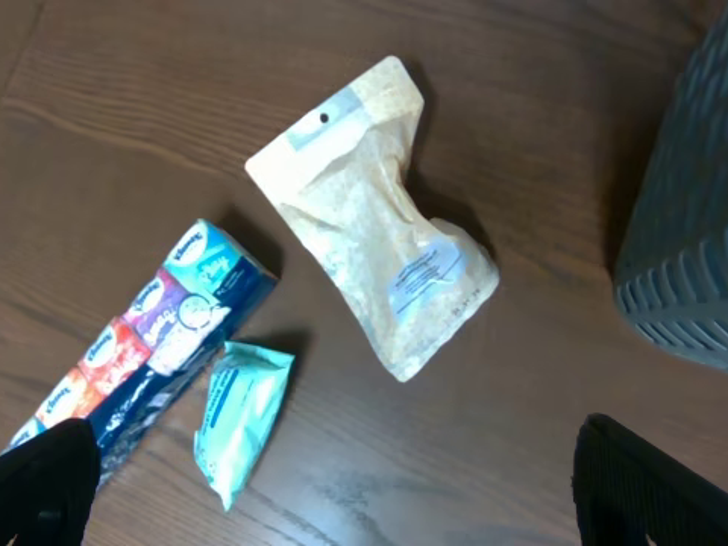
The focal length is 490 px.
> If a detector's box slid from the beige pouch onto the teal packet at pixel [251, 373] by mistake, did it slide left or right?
left
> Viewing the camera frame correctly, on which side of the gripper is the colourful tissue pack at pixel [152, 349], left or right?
left
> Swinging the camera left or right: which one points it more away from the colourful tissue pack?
right
